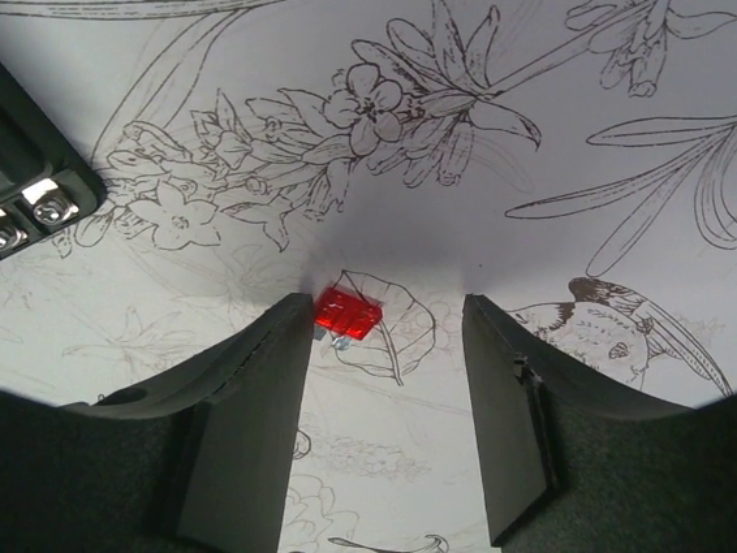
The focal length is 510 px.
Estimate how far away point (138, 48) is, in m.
0.112
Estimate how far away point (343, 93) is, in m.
0.123
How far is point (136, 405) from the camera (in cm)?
6.7
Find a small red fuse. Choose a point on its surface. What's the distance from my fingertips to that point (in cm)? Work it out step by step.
Where the fingertips would meet: pixel (375, 305), depth ≈ 14.9 cm
Small red fuse: pixel (348, 315), depth ≈ 15.3 cm
Ahead = object depth − fingertip depth = 15.3 − 14.9 = 0.4 cm
Right of the fingertips ≈ -0.8 cm
Down from the fingertips ≈ 0.3 cm
Straight-line distance = √(ahead² + right² + down²) = √(0.4² + (-0.8)² + 0.3²) = 0.9 cm
